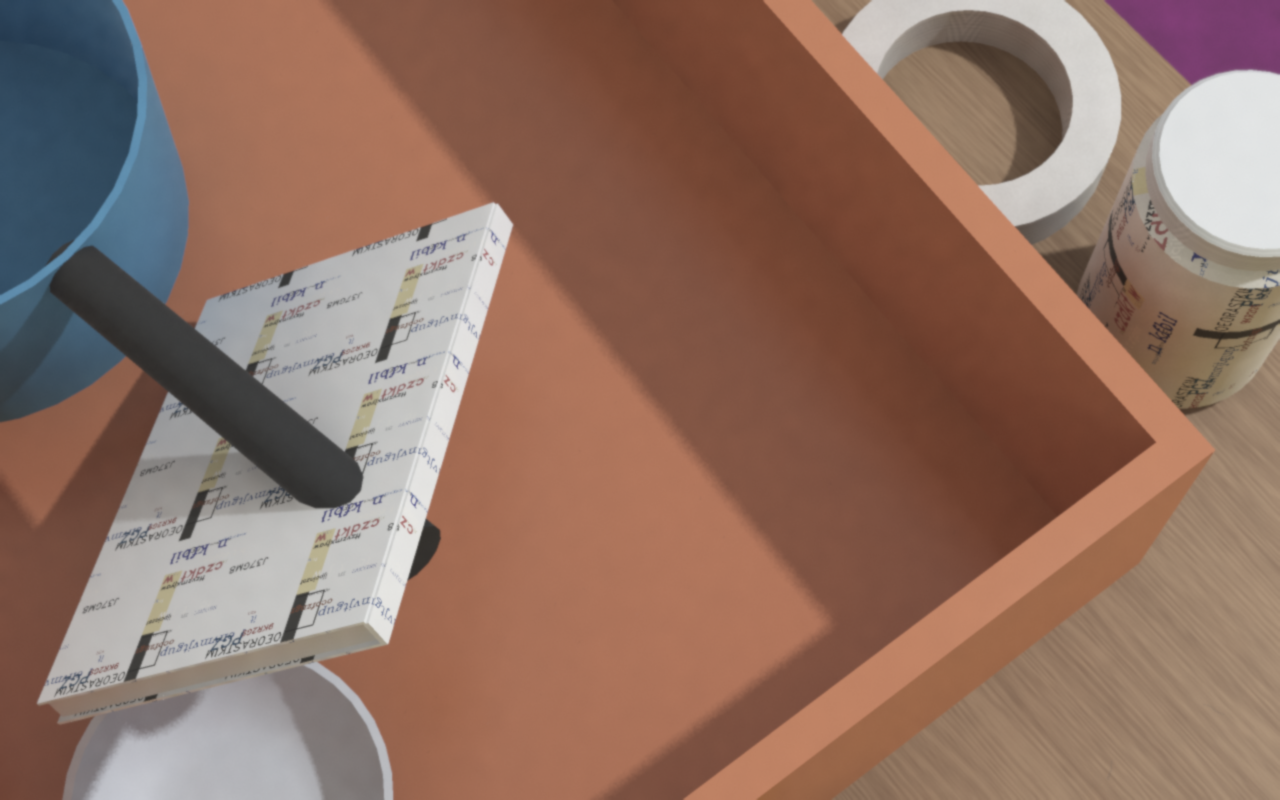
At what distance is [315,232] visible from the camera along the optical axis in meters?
0.894

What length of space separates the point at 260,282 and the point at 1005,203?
0.915 ft

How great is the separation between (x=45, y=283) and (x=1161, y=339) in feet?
1.261

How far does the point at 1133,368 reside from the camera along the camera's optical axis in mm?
748

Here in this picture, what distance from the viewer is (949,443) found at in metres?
0.863

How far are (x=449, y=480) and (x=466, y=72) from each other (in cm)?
17.0

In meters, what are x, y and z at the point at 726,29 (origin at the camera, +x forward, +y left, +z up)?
(0.843, -0.031, 0.134)

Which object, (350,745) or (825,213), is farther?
(825,213)

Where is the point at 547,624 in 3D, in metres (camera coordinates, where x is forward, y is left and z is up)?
(0.838, 0.033, -0.081)

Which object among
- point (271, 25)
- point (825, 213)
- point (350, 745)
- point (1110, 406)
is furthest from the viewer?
point (271, 25)

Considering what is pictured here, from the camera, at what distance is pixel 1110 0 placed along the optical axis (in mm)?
1971

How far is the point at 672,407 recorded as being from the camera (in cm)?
86.8

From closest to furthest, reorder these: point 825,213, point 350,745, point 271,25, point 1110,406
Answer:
point 1110,406, point 350,745, point 825,213, point 271,25

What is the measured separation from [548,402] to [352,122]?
0.463ft

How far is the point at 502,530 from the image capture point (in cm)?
85.1

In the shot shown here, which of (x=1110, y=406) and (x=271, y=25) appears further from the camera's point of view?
(x=271, y=25)

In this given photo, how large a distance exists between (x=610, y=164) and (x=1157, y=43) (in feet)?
3.806

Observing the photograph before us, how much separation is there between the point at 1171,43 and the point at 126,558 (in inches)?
54.36

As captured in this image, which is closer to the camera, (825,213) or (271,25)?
(825,213)

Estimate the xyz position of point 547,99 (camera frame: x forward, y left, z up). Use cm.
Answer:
(91.5, 3.6, 11.8)

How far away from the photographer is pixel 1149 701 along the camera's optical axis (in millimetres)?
831

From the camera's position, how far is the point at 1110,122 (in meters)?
0.888

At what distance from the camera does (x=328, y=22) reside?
928mm
